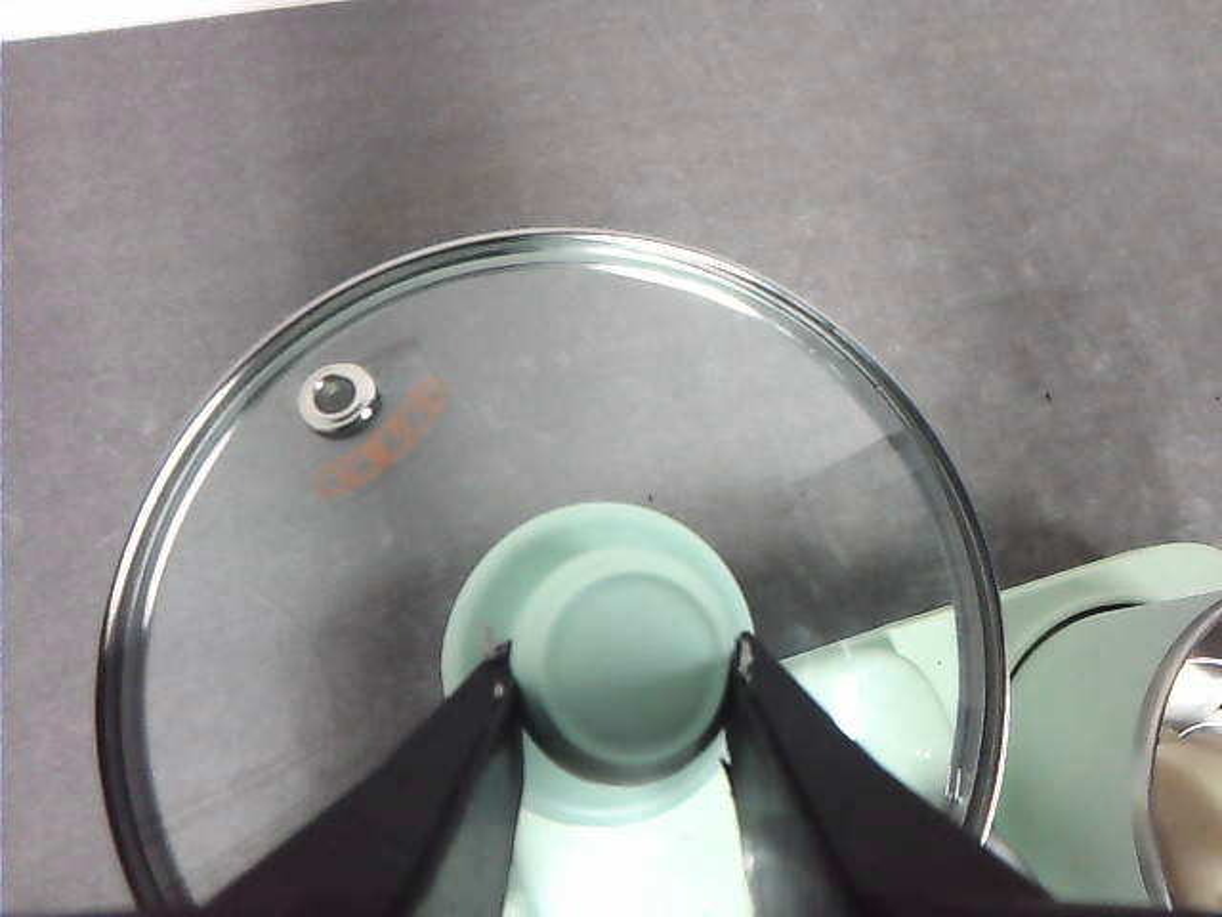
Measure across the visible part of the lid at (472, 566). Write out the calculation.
Physical size ≈ 15.1 cm
Endpoints: (120, 568), (985, 564)
Size in the image = √((985 - 120)² + (568 - 564)²) = 865 px
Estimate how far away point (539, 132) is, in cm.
45.0
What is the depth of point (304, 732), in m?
0.364
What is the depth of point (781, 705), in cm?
9.8
